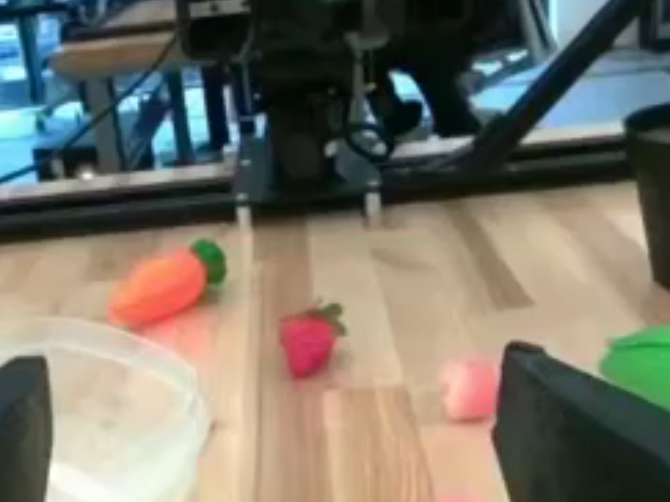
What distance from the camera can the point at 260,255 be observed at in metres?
0.686

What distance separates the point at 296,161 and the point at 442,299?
0.754 ft

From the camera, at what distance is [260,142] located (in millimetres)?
898

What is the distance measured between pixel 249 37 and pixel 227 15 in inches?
0.85

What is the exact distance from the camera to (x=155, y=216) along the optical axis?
2.505 feet

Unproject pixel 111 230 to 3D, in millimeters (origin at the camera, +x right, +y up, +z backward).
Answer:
(-196, 18, -761)

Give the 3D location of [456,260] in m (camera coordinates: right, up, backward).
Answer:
(0.081, -0.006, -0.650)

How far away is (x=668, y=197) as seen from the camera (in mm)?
550

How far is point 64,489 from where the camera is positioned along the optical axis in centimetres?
40.3

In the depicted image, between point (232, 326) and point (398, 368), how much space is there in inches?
4.59

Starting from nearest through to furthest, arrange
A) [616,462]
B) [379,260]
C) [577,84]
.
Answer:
[616,462], [379,260], [577,84]

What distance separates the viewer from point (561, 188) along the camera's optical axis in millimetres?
777

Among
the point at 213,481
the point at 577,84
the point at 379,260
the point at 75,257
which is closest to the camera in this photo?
the point at 213,481

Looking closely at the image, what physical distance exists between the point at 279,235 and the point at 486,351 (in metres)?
0.248

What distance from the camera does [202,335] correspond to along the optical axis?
560mm

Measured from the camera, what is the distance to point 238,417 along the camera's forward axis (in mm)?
462

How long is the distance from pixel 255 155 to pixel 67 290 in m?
0.274

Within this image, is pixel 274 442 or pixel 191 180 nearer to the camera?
pixel 274 442

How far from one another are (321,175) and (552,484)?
687mm

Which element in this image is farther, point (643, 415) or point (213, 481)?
point (213, 481)

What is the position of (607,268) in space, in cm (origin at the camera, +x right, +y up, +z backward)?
(17.3, -1.1, -61.7)

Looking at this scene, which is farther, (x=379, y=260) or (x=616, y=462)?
(x=379, y=260)

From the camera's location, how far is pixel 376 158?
79.8 cm
